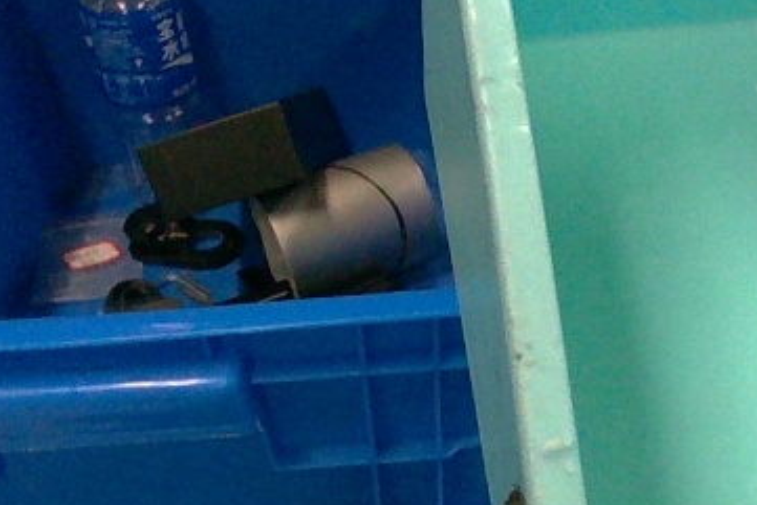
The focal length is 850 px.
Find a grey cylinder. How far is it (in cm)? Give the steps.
Position in the image: (353, 225)
Endpoints: (329, 169), (368, 282)
Apparent size = √((368 - 329)² + (282 - 169)²) = 120 px
True size ≈ 6.9 cm
Depth = focal length · true size / apparent size = 850 · 6.9 / 120 = 48.9 cm
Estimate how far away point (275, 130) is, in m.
0.468
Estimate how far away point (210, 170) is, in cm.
47.5
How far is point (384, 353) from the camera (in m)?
0.296
